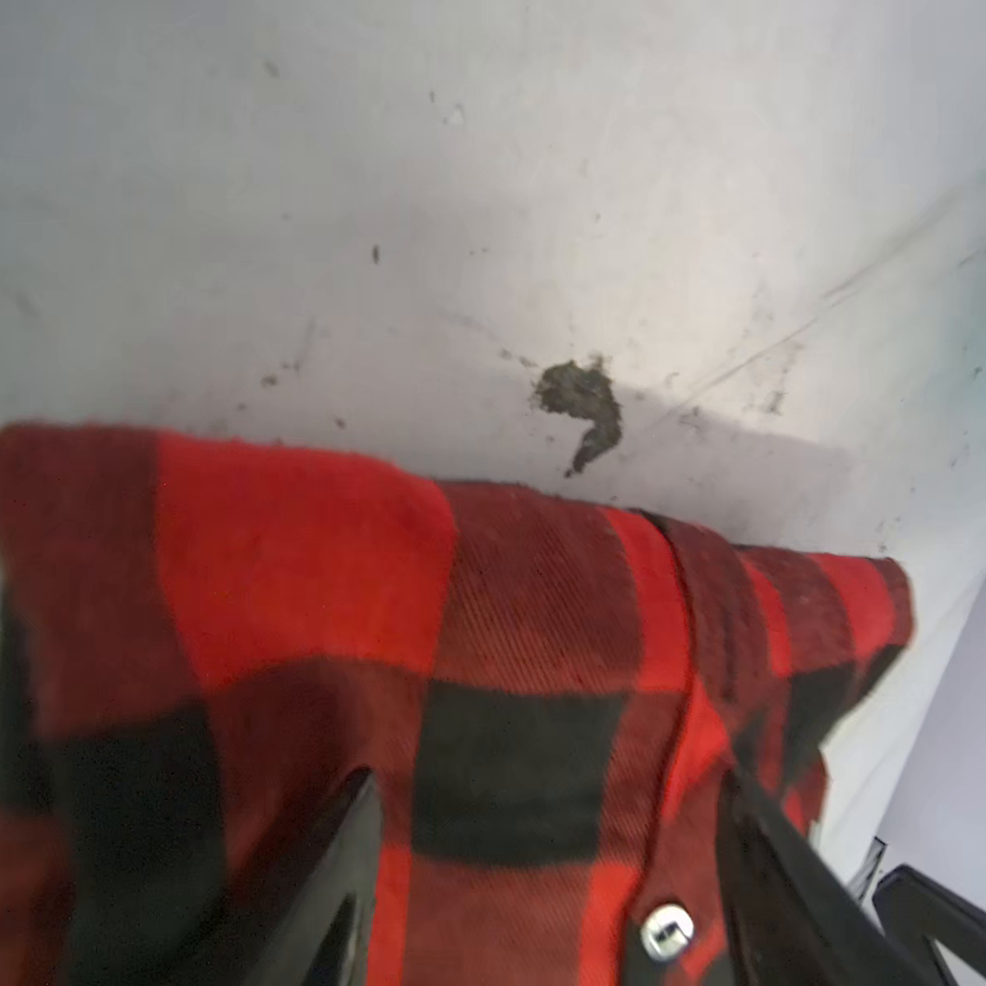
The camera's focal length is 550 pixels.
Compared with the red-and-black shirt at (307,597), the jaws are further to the right in the image.
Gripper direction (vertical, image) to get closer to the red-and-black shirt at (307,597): up.
